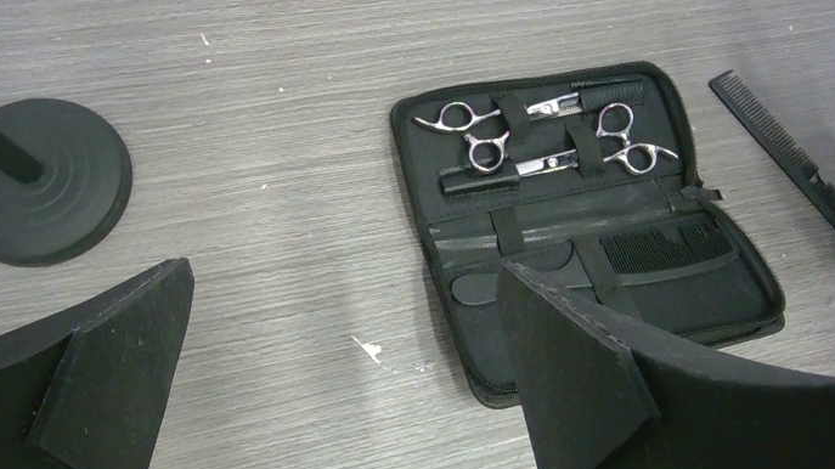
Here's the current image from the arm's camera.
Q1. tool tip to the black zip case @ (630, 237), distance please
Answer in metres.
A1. 0.284 m away.

